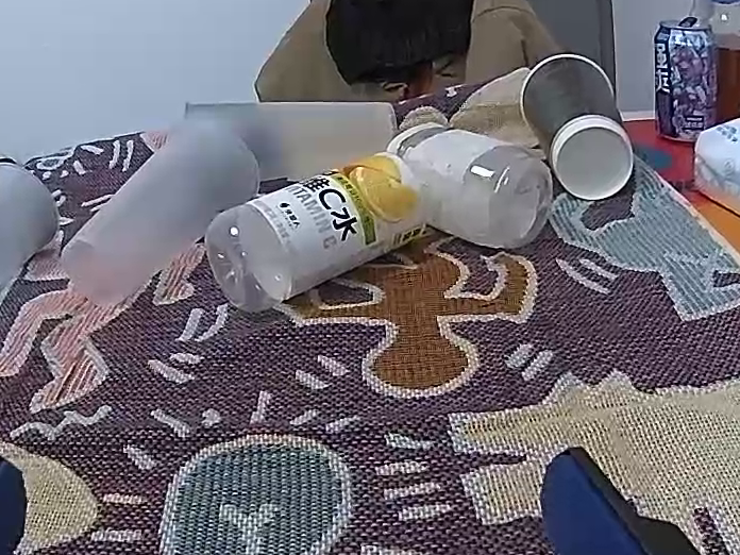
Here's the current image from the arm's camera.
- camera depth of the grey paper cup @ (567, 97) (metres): 0.467
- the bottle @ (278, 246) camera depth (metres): 0.367
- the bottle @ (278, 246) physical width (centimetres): 6.0
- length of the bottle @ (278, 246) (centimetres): 13.7
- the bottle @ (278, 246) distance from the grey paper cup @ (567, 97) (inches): 10.9
